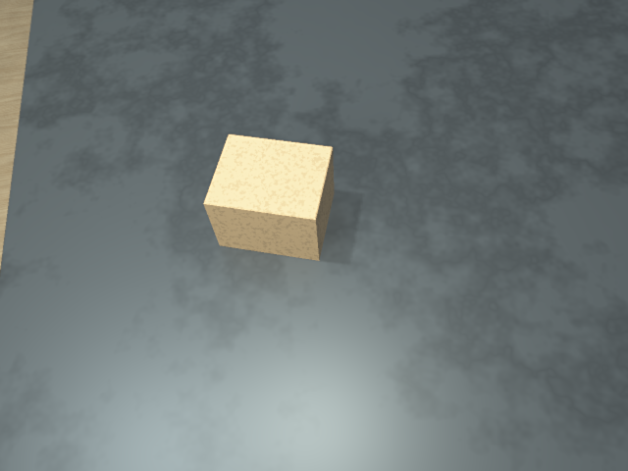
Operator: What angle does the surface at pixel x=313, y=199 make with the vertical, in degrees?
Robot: ~89 deg
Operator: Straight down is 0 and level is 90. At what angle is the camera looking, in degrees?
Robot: ~31 deg
